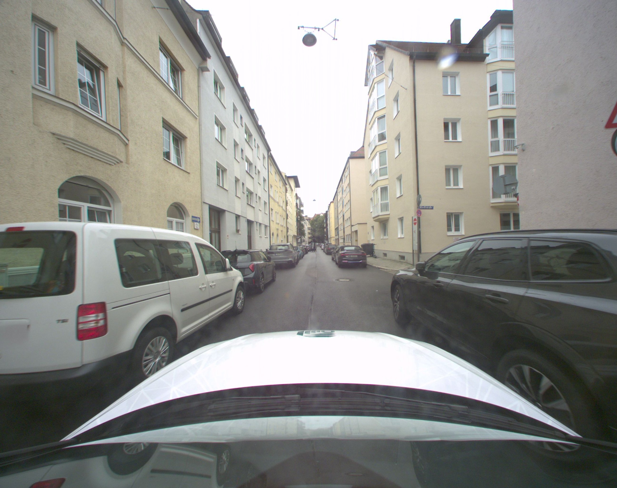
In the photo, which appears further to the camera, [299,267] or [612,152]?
[299,267]

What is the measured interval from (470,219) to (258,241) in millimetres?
17802

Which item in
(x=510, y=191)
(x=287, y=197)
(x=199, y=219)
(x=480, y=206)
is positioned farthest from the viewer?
(x=287, y=197)

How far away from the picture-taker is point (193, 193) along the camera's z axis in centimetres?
1133

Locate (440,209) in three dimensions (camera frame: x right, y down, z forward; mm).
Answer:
(7533, -1921, 13621)

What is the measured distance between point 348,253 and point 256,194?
13164mm

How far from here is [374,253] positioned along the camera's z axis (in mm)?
21494

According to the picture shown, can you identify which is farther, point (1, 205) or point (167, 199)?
point (167, 199)

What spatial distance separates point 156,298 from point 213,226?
40.8 ft

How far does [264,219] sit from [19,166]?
21561mm

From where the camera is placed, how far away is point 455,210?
13.7 metres

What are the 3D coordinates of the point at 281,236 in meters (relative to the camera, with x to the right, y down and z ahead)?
(-5.36, -0.93, 38.87)

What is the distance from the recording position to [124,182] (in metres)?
7.22

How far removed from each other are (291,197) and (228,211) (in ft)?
144

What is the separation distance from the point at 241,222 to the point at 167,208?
8.80 meters

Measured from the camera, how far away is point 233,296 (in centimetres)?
492

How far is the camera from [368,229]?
25142mm

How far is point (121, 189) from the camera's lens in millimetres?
7109

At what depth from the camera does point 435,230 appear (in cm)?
1359

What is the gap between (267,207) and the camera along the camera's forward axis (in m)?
28.3

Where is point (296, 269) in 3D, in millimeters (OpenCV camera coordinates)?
(-1038, 1662, 14653)

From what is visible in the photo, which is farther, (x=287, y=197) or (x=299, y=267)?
(x=287, y=197)

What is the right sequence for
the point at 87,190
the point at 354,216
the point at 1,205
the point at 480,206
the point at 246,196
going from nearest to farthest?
the point at 1,205
the point at 87,190
the point at 480,206
the point at 246,196
the point at 354,216
